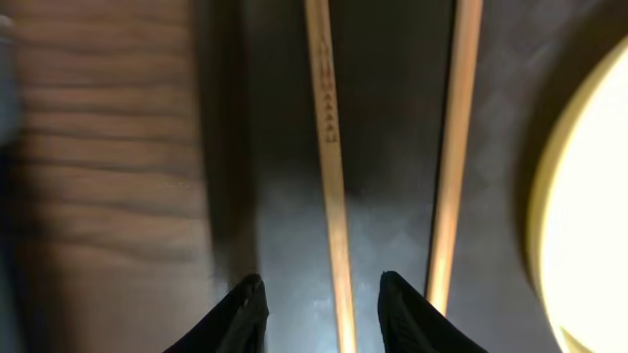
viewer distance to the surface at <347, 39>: 10.9 cm.
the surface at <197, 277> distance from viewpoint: 12.6 cm.
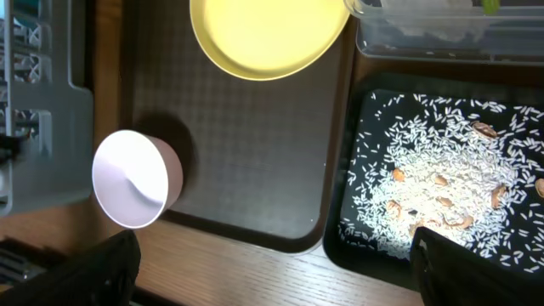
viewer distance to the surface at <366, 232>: 28.7 cm.
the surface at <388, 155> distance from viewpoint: 27.6 cm.
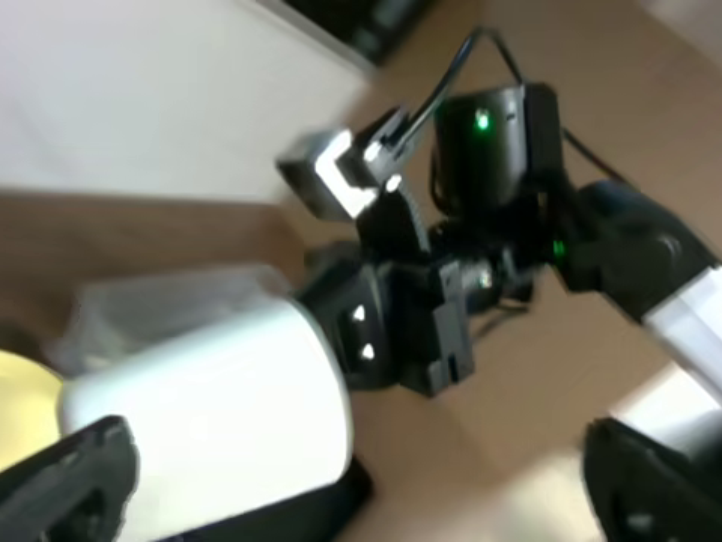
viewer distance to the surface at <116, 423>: 9.3 cm.
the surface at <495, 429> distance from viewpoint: 95.7 cm.
